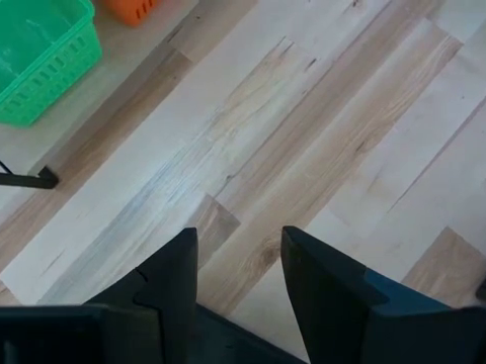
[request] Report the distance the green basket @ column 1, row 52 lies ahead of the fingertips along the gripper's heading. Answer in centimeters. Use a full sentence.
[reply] For the fingertips to be even with the green basket @ column 1, row 52, the arm must advance 21.4 centimeters.
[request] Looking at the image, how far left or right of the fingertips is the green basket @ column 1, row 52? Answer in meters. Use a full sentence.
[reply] The lateral move that lines the hand up with the green basket @ column 1, row 52 is 0.195 meters to the left.
